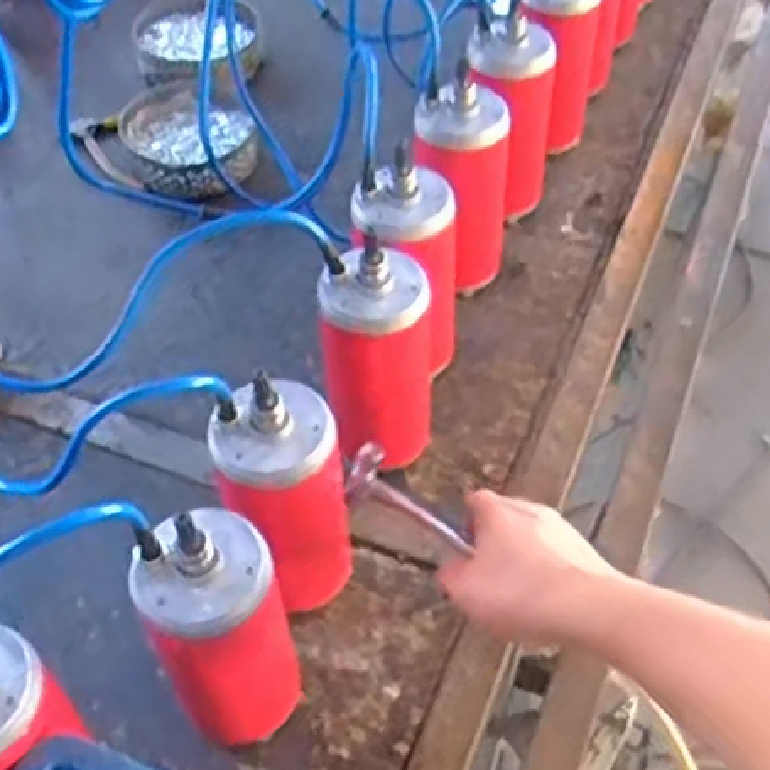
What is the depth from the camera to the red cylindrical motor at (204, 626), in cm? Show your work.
Opposite edges: (181, 512), (248, 745)
True span parallel to the image plane: about 14.4 cm
Apparent span = sqrt((248 - 181)^2 + (745 - 512)^2) = 242 px
Focal length: about 1020 px
Distance from the camera = focal length * true span / apparent span = 1020 * 14.4 / 242 = 60.7 cm
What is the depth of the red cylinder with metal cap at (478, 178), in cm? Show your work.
Opposite edges: (468, 70), (458, 291)
True span parallel to the image plane: about 18.5 cm
Apparent span = sqrt((468 - 458)^2 + (291 - 70)^2) = 221 px
Distance from the camera = focal length * true span / apparent span = 1020 * 18.5 / 221 = 85.4 cm
